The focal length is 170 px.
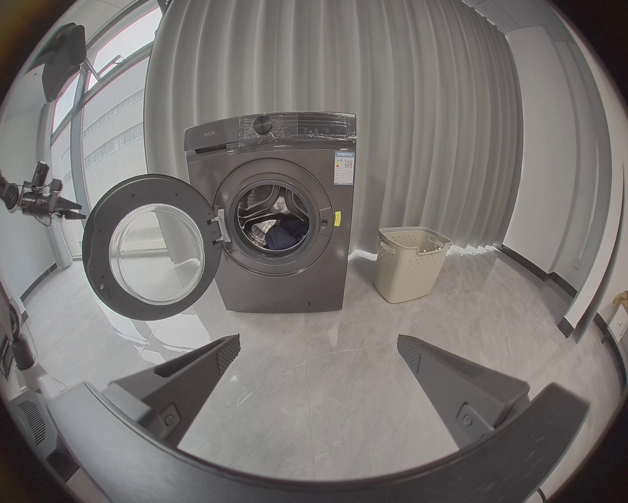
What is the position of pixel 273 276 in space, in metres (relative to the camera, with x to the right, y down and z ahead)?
(-0.173, 0.107, 0.695)

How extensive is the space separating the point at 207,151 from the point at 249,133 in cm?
15.8

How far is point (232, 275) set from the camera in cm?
68.3

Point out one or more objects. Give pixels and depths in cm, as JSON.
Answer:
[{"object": "drum", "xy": [282, 235], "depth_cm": 76.1}]

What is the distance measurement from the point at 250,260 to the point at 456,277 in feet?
4.562

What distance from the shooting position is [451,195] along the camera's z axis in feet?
3.694

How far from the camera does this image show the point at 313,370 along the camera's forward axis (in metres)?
0.552

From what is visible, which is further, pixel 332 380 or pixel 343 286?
pixel 343 286

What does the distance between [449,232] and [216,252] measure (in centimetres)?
176.4

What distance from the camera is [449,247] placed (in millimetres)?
757

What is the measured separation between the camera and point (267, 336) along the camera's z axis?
68.8 cm

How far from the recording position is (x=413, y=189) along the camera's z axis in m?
1.100

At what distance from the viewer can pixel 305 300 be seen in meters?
0.765

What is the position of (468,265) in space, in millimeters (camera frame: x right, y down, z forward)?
(1362, 126, 1178)

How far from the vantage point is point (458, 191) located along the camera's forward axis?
1.122m

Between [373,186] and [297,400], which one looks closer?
[297,400]

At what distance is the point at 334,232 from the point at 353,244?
0.721 meters

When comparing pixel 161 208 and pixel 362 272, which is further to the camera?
pixel 362 272
